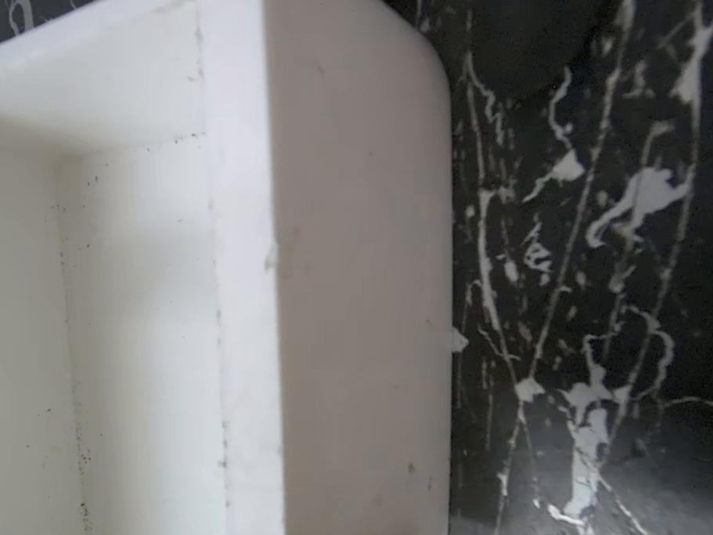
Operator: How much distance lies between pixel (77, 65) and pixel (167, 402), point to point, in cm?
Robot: My estimate is 10.9 centimeters.
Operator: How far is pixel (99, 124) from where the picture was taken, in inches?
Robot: It's about 6.8 inches away.
